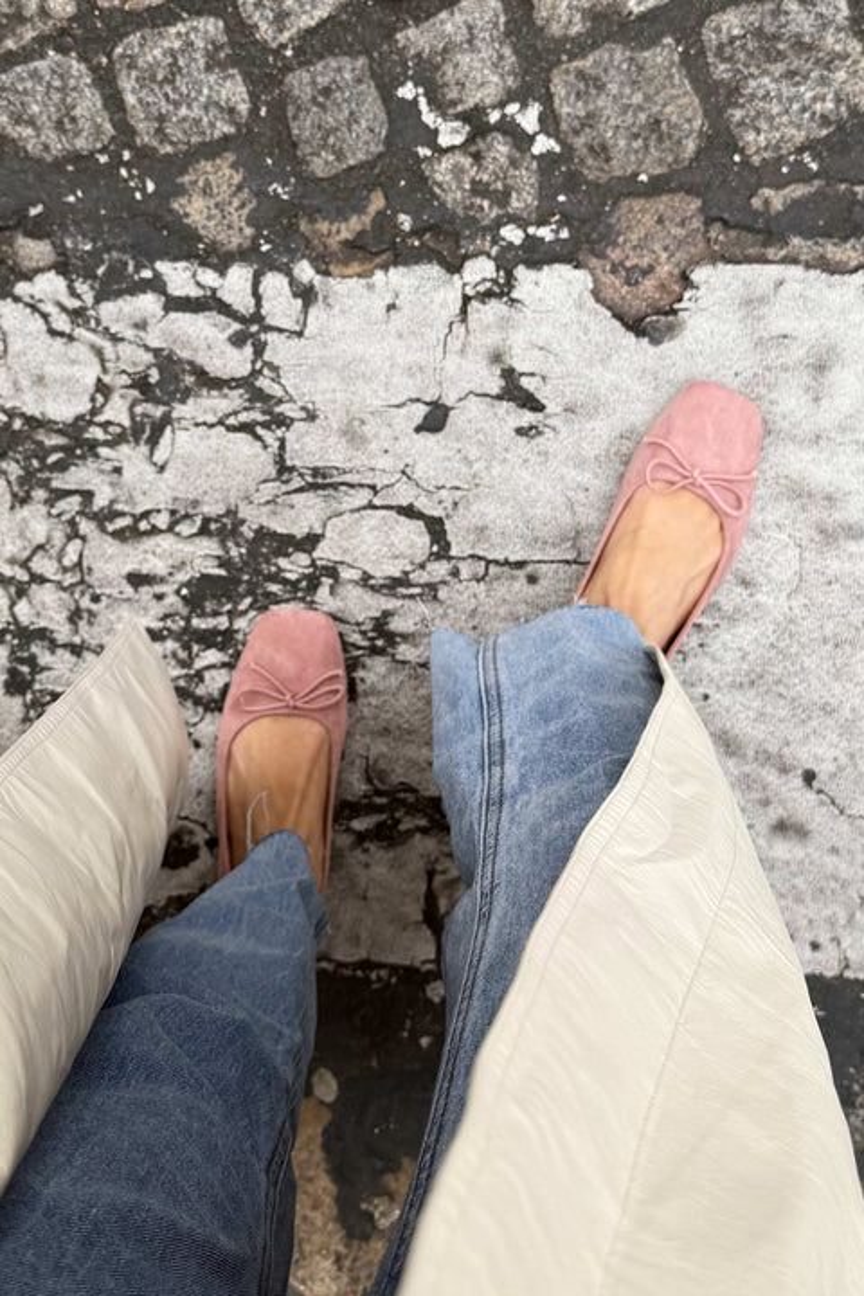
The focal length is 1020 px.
Find the real distance, not the image one, between the bow detail on shoe at x=695, y=477 and pixel x=467, y=339.
Options: 8 cm | 81 cm | 37 cm | 17 cm
17 cm
What's the camera's distance to the gray paving stone at x=627, y=110?
Options: 26 cm | 40 cm | 17 cm | 61 cm
61 cm
i need the depth for the pink ballet flat at x=697, y=465
Options: 42 cm | 64 cm
64 cm
Estimate the camera's range to the bow detail on shoe at x=695, y=477.
Options: 65 cm | 45 cm
65 cm
Is pixel x=310, y=49 or is pixel x=544, y=839 the farther one from the camera?
Options: pixel x=310, y=49 | pixel x=544, y=839
pixel x=310, y=49
distance from camera to pixel x=794, y=204?
Options: 62 cm | 119 cm | 228 cm
62 cm
Is the gap between the camera and pixel x=467, y=339 smaller than 40 cm?
Options: No | Yes
No
